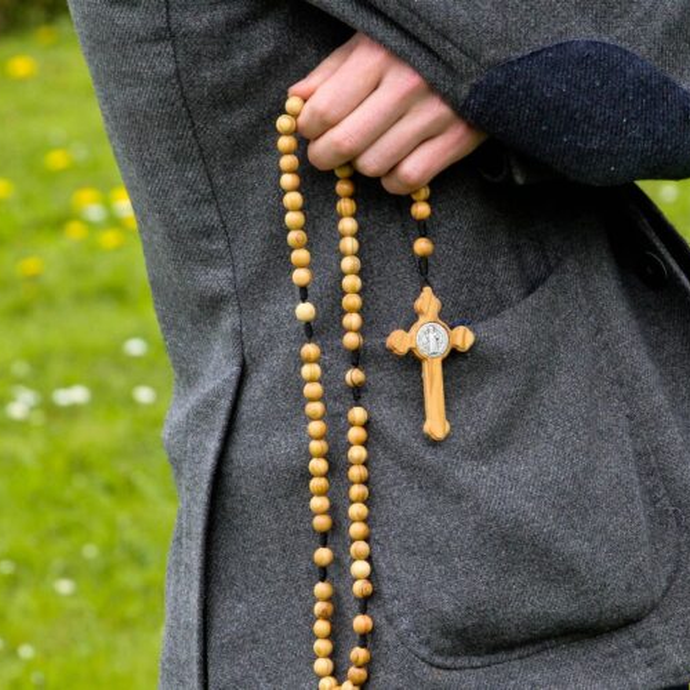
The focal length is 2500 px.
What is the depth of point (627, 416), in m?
1.096
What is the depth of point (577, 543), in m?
1.066
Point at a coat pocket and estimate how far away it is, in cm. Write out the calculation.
Location: (527, 490)
Edge pixels: (478, 664), (602, 238)
Apparent span = sqrt((602 - 478)^2 + (664 - 238)^2) = 444 px
Physical span ≈ 18.9 cm
Distance = focal length * physical span / apparent span = 2500 * 18.9 / 444 = 106.4 cm
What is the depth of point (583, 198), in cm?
110.7
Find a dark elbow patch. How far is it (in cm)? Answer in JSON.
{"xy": [596, 115], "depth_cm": 103.2}
